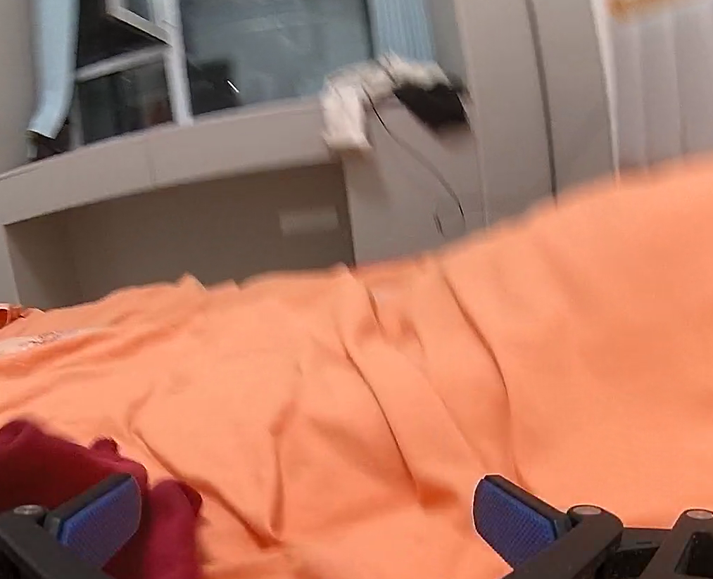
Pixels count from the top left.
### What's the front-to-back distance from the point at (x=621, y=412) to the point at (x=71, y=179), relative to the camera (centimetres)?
142

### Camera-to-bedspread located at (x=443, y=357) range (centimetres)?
39

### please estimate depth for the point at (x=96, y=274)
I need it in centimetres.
229

